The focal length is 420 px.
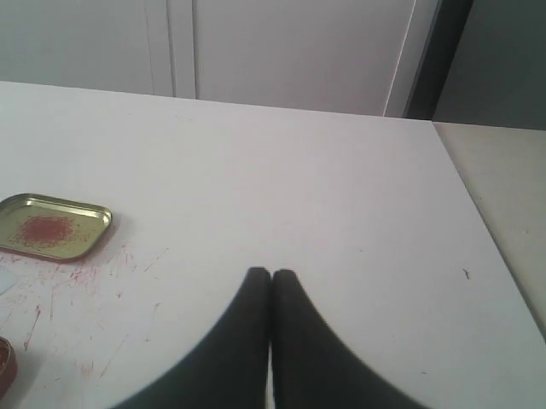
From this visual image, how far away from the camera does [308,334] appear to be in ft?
0.267

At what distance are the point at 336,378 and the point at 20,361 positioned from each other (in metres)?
0.377

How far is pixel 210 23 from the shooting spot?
0.847m

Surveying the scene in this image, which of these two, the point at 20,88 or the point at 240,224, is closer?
the point at 240,224

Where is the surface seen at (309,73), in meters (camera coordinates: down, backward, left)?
(-0.239, -0.886, -0.077)

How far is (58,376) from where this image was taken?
34.6 cm

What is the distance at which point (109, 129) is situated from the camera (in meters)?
0.643

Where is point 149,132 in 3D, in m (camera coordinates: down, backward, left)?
(-0.083, -0.644, 0.187)

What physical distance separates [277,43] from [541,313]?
0.656 m

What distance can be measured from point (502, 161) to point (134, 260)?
1.796ft

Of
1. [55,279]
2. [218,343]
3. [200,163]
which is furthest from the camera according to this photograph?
[200,163]

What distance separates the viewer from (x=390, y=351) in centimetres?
38.3

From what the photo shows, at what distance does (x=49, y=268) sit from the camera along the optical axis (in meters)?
0.429

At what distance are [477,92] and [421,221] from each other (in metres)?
0.463

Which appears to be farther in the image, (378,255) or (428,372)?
(378,255)

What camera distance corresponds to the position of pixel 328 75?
88.6 centimetres

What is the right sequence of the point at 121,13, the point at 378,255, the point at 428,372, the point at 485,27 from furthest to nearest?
the point at 121,13 > the point at 485,27 > the point at 378,255 > the point at 428,372

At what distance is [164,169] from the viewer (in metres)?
0.573

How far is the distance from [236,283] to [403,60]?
63.2 centimetres

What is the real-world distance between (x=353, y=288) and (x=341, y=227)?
0.089 m

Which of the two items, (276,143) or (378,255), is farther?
(276,143)

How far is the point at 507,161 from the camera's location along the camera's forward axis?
0.646 m

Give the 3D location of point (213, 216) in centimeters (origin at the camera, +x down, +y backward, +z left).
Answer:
(3.6, -50.6, 7.1)
